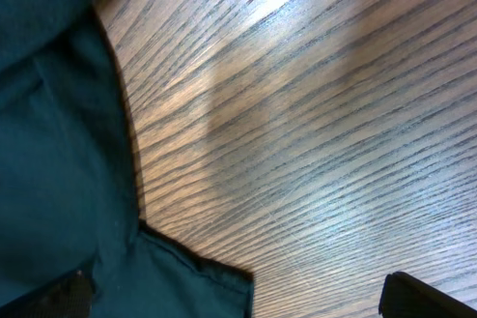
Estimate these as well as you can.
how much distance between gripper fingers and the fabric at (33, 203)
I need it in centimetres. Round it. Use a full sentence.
Distance from the claw tips to the fabric is estimated at 17 cm.
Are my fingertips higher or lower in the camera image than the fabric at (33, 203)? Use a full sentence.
The fingertips are lower in the camera image.
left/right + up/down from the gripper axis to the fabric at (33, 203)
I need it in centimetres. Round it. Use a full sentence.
In the gripper's frame, pointing the fingers straight at the fabric at (33, 203) calls for a shift of 13 cm to the left and 3 cm down.
